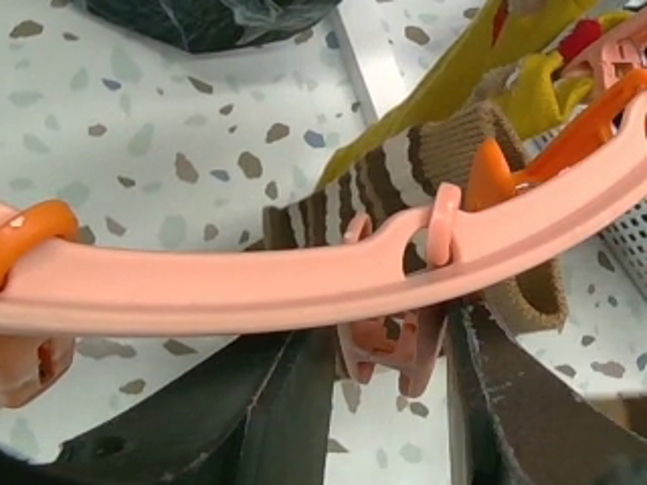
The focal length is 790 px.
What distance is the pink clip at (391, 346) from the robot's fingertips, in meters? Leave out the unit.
0.010
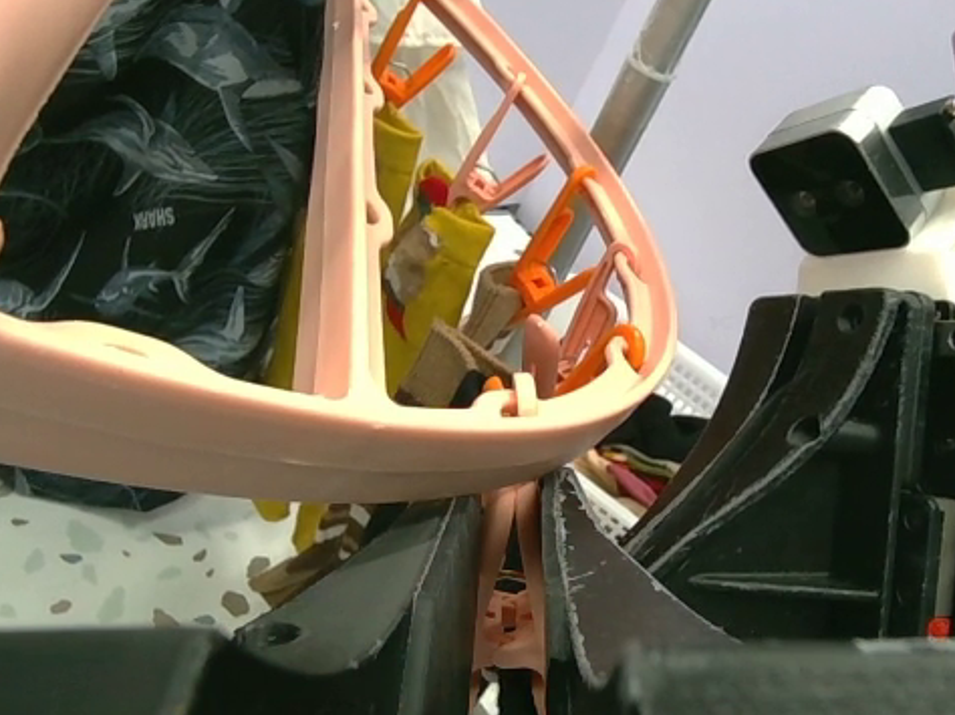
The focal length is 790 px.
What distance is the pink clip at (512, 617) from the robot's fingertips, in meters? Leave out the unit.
0.025
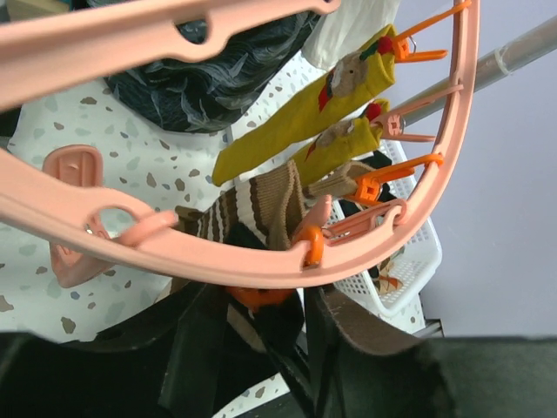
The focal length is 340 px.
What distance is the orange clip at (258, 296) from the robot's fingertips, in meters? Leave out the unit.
0.012
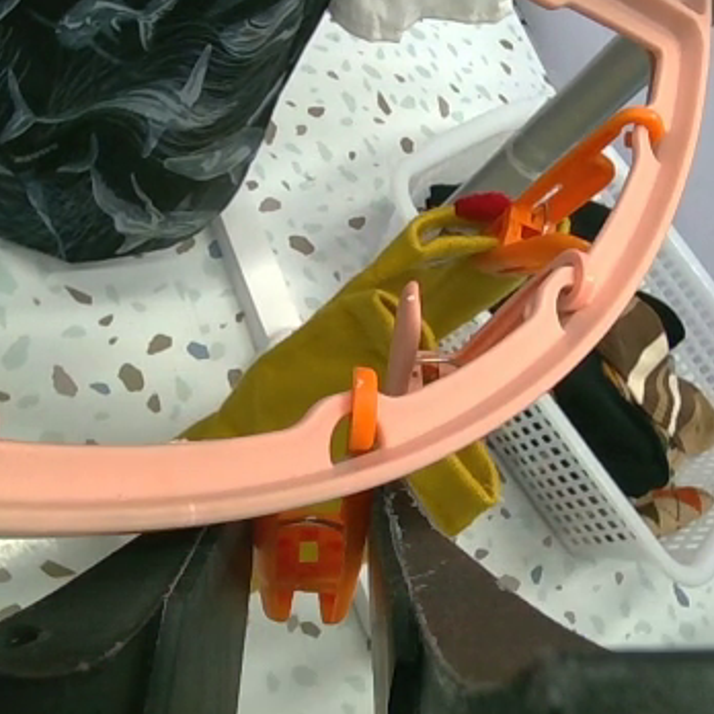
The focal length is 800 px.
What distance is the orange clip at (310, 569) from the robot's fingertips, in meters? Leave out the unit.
0.020
